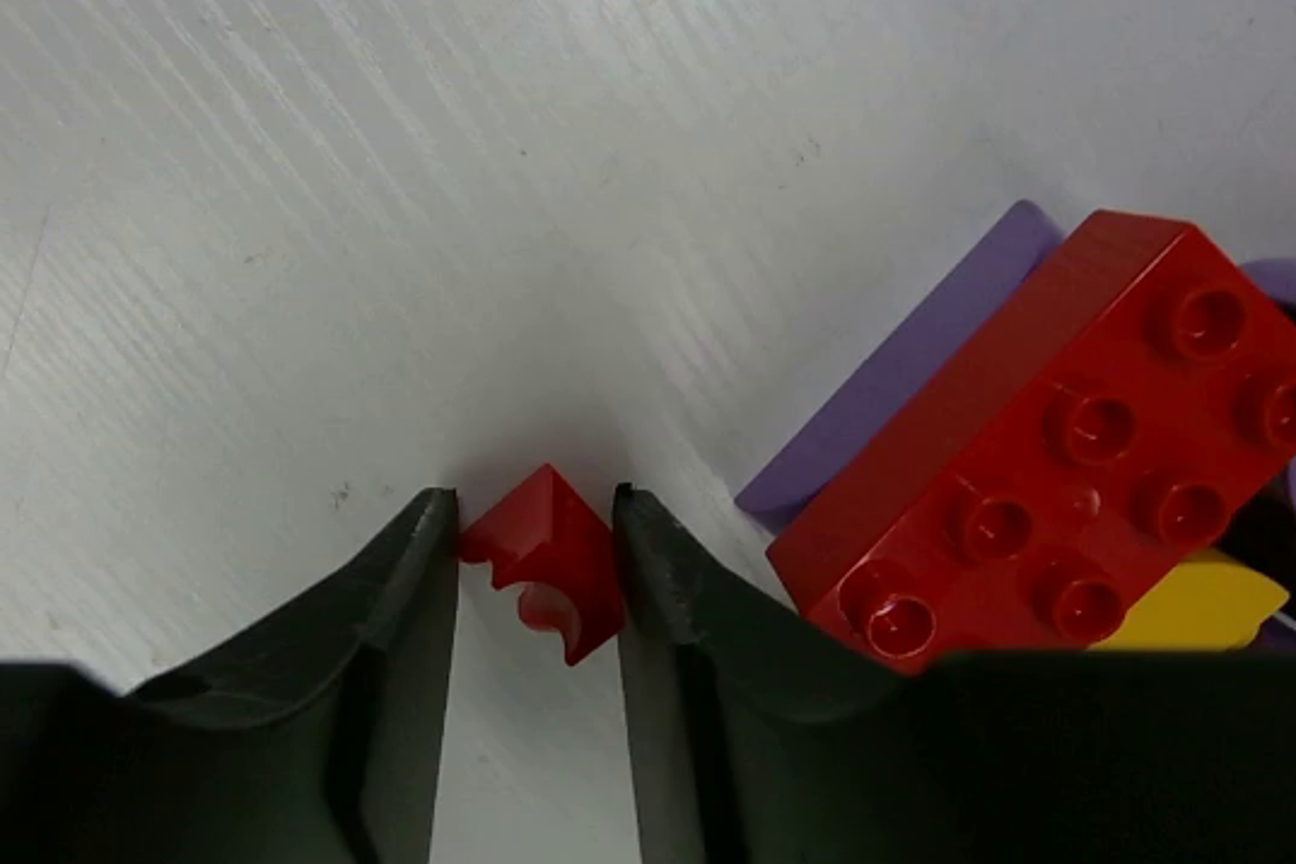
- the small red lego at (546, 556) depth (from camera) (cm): 13.1
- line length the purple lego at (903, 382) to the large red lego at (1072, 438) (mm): 28
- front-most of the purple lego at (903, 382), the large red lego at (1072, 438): large red lego
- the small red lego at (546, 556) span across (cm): 1.7
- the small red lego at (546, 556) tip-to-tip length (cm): 2.7
